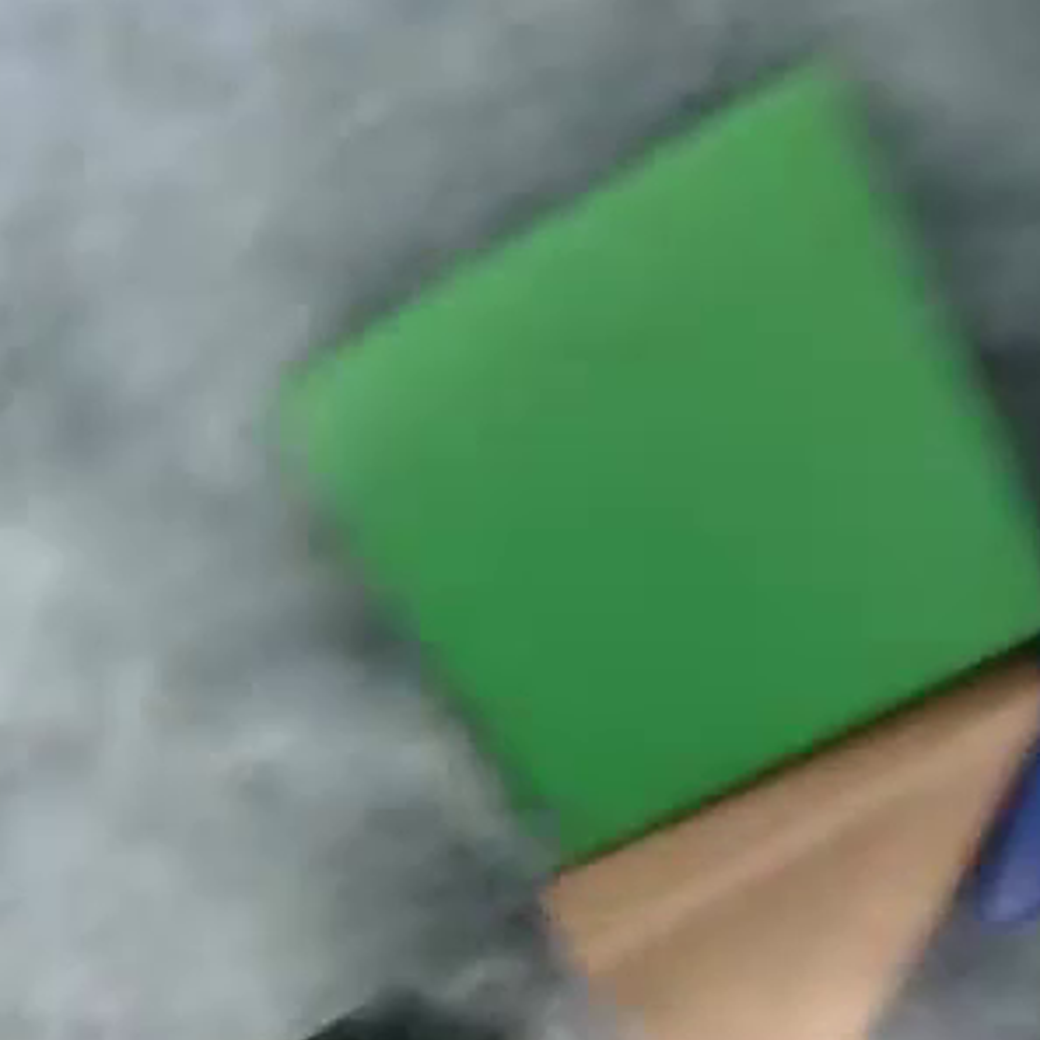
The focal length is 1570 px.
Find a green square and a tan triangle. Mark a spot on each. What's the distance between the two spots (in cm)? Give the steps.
Green square: pixel (670, 470), depth ≈ 9.0 cm
Tan triangle: pixel (754, 929), depth ≈ 10.4 cm
Offset across the image ≈ 2.8 cm
Depth offset = 10.4 - 9.0 = 1.4 cm
Distance = √(offset across the image² + depth offset²) = √(2.8² + 1.4²) = 3.1 cm
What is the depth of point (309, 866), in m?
0.113
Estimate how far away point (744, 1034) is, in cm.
10.8
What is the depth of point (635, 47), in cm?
9.0
